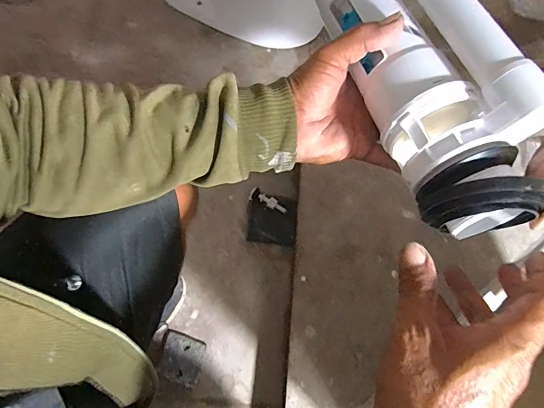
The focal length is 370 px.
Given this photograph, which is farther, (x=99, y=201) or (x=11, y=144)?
(x=99, y=201)

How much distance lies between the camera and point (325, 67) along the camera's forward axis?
30.7 cm

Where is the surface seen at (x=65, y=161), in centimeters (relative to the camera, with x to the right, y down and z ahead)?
(-16.3, -3.4, 29.1)

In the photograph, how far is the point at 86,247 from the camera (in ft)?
1.288

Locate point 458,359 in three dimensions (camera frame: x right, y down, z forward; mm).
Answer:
(105, 87, 206)

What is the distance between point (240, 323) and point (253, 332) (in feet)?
0.097

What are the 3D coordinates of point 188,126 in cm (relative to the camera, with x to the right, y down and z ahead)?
(-7.0, -6.5, 30.7)

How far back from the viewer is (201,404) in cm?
66.1

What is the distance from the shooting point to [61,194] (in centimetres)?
30.5

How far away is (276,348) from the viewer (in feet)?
2.250

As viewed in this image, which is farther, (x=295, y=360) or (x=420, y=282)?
(x=295, y=360)

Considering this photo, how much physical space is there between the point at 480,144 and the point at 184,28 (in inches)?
29.48

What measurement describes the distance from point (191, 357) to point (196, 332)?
46 millimetres

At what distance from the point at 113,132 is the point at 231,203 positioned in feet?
1.653

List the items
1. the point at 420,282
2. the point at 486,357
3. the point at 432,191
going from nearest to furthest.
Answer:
the point at 486,357 → the point at 420,282 → the point at 432,191

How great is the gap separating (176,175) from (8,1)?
929 millimetres

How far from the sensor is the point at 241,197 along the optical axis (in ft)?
2.589

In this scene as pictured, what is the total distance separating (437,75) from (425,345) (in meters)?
0.198

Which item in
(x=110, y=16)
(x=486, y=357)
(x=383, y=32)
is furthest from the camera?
(x=110, y=16)

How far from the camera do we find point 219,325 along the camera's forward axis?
70.6 cm

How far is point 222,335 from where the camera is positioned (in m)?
0.700

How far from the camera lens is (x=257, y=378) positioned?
0.670 meters

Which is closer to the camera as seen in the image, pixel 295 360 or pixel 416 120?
pixel 416 120
